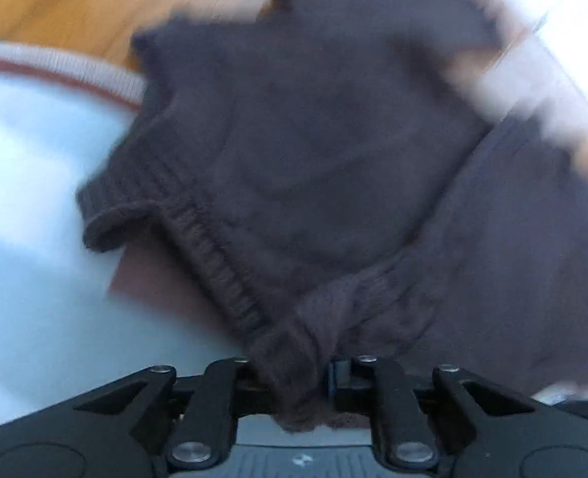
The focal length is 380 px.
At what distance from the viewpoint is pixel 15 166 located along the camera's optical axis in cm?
15.9

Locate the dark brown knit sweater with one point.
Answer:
(322, 155)

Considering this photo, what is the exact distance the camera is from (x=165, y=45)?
0.209 meters

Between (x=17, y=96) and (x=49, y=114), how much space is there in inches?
1.14

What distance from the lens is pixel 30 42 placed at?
184mm

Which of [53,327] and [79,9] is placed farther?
[79,9]

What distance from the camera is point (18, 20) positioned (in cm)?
18.6

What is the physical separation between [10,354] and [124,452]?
12.7cm

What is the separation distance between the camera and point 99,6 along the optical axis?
0.219m

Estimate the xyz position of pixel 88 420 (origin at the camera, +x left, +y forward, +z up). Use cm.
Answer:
(4.5, 6.7, -3.9)

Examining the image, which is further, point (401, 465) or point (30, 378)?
point (30, 378)

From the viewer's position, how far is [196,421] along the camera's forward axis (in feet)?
0.231

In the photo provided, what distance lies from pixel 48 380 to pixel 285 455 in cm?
13.9

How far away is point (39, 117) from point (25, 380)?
14.0cm

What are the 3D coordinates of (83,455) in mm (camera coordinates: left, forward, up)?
(40, 55, -40)

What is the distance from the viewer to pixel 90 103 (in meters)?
0.188

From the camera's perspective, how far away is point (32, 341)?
14.1 centimetres
